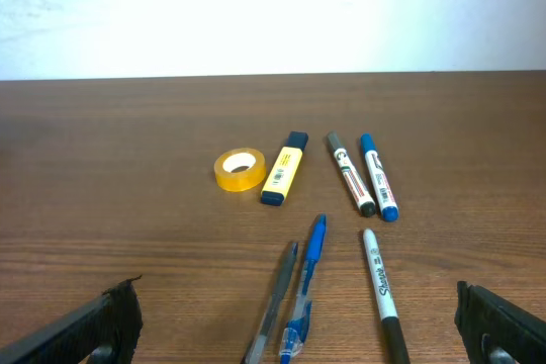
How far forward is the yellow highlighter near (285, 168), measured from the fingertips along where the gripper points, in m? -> 0.259 m
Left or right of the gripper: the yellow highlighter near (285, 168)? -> left
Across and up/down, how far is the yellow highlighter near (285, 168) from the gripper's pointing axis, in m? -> left 0.019 m; down 0.065 m
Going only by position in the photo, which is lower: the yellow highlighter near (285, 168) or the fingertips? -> the fingertips
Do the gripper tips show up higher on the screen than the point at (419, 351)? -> yes
